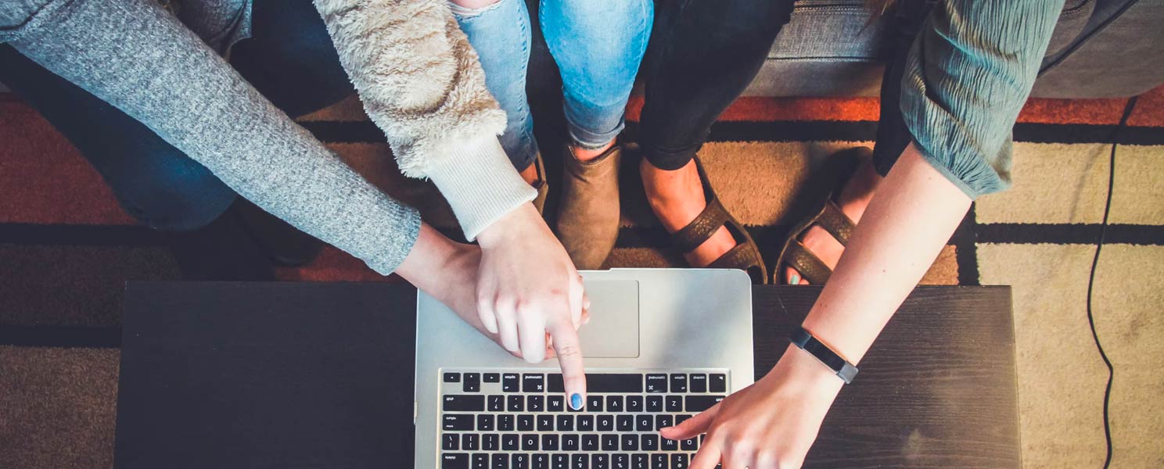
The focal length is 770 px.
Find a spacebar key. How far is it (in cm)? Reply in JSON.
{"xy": [602, 383], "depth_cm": 68.7}
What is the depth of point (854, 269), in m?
0.639
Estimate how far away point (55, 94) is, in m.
0.753
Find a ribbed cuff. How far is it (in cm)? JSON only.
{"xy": [479, 184], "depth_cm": 65.5}
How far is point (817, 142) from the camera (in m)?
1.222
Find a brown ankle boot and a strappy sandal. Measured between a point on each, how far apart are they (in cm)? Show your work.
Brown ankle boot: at (589, 207), depth ≈ 106.7 cm
Strappy sandal: at (824, 221), depth ≈ 111.2 cm
Difference across the image ≈ 34.1 cm
Depth difference = 111.2 - 106.7 = 4.5 cm
Distance = √(difference across the image² + depth difference²) = √(34.1² + 4.5²) = 34.4 cm
